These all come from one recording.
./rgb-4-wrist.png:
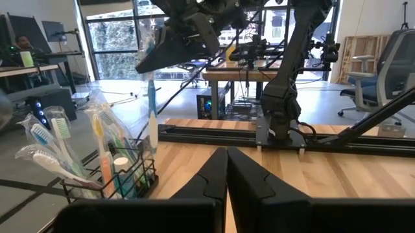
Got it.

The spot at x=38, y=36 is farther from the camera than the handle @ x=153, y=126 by 3.13 m.
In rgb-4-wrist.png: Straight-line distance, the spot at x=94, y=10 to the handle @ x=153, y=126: 5.51 m.
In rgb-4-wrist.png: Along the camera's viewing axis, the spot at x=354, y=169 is 0.46 m out.
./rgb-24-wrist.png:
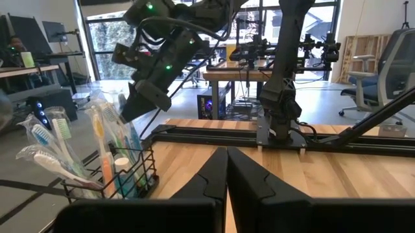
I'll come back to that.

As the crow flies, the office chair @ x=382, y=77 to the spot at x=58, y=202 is 2.92 m.
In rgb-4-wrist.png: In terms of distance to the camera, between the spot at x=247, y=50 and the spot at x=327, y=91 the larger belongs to the spot at x=327, y=91.
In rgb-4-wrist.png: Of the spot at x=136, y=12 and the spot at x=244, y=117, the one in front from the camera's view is the spot at x=244, y=117.
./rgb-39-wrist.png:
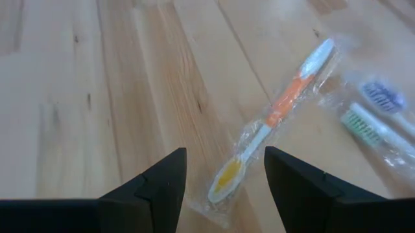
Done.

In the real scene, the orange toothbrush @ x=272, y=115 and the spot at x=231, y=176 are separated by 0.06 m, point to point.
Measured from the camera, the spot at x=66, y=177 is 0.14 m away.
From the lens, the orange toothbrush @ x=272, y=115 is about 0.16 m away.
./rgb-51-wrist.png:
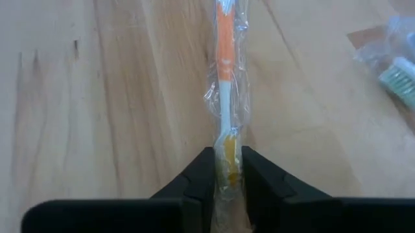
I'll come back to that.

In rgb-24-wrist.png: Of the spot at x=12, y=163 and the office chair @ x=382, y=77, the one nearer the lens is the office chair @ x=382, y=77.
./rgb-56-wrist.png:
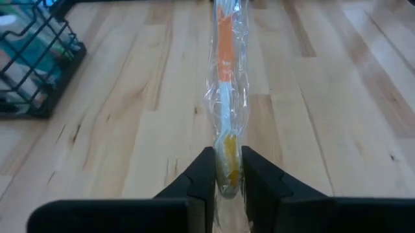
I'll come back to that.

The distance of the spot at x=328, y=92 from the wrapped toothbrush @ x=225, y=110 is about 0.24 m.
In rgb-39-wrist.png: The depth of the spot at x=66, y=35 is 0.20 m.
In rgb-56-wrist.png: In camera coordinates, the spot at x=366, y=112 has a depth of 0.27 m.
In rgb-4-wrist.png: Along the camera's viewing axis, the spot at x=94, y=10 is 4.63 m out.
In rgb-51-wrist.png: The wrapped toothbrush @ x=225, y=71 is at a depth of 0.13 m.
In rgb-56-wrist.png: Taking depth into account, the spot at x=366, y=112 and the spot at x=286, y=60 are 0.13 m apart.
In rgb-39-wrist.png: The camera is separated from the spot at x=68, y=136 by 0.15 m.
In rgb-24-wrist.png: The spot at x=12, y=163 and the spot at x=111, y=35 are 3.51 m apart.
